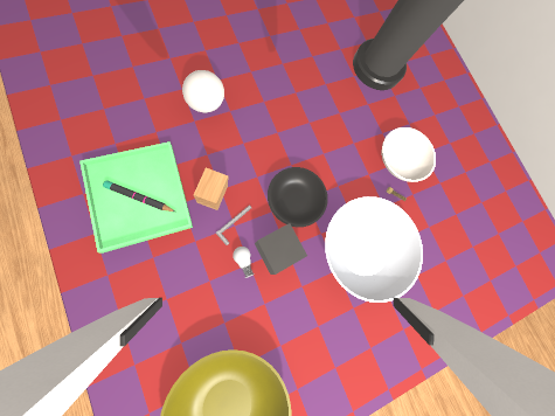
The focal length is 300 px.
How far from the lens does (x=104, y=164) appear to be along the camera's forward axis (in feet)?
1.333

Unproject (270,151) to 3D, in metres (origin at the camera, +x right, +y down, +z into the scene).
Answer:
(-0.010, -0.085, 0.449)

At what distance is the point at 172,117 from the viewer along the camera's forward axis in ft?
1.430

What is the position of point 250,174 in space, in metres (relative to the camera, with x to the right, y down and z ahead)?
(-0.038, -0.049, 0.438)

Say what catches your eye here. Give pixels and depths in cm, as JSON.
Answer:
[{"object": "hex key", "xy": [229, 223], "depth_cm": 41.5}, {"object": "pencil", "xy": [137, 196], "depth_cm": 39.6}, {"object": "cube", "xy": [281, 249], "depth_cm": 37.7}, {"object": "block", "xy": [210, 188], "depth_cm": 37.9}, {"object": "bulb", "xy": [243, 260], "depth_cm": 39.3}]

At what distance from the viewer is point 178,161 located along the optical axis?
42.5 cm

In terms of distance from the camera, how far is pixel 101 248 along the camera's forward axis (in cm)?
38.1

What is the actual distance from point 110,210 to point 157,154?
0.094 metres

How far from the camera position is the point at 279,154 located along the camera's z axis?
1.478ft

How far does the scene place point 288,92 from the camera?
1.551 feet

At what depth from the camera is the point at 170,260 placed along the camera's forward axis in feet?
1.310

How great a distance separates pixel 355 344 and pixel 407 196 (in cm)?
22.8

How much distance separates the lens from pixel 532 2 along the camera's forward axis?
455mm

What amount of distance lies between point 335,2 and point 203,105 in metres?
0.329
